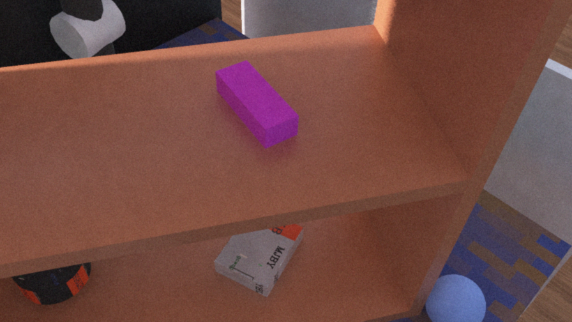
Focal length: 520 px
(1) I need to know which is nearer the camera, the spot at pixel (338, 220) or the ball at pixel (456, 300).
1) the spot at pixel (338, 220)
2) the ball at pixel (456, 300)
Solution: 2
(2) Please tell me the depth of the box at pixel (259, 256) as seen from the camera.
1) 62.5 cm
2) 13.6 cm
3) 6.3 cm
4) 29.1 cm
Solution: 1
(3) Determine the additional camera distance of the spot at pixel (341, 243) over the spot at pixel (376, 45).
1) 11.7 cm
2) 45.4 cm
3) 23.0 cm
4) 5.9 cm
Solution: 1
